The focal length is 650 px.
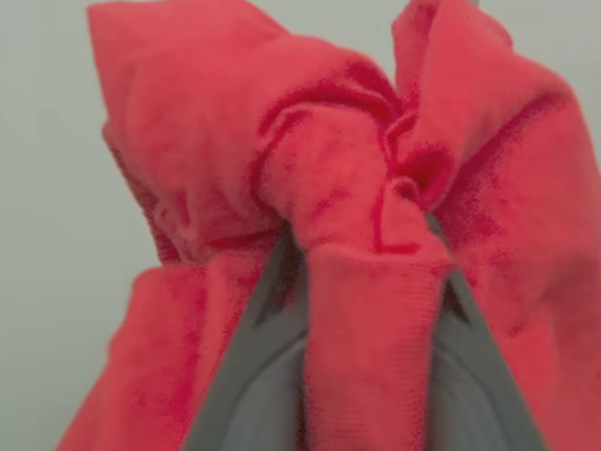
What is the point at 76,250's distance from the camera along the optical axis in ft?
2.15

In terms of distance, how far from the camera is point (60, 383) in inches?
28.42

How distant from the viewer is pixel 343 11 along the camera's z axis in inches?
23.49

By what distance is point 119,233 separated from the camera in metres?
0.66

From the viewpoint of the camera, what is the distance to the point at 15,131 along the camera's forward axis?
589 mm
